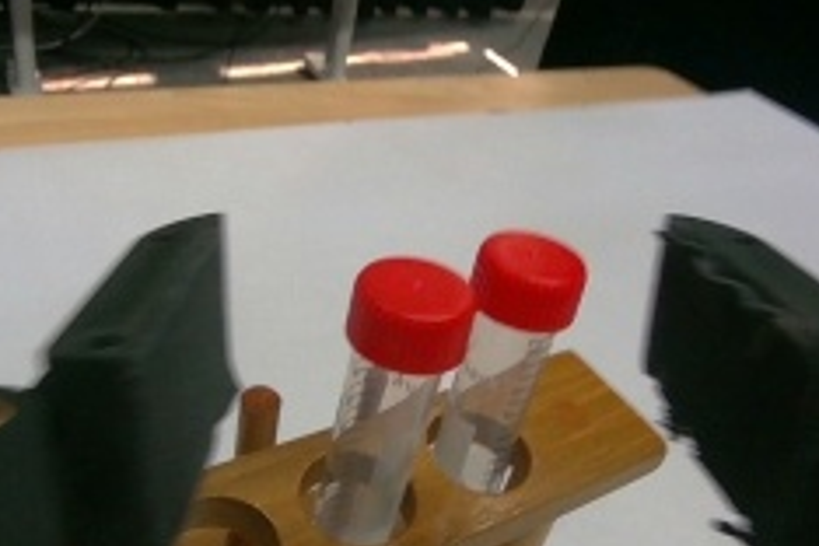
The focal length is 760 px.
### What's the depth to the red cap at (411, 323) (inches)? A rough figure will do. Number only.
4

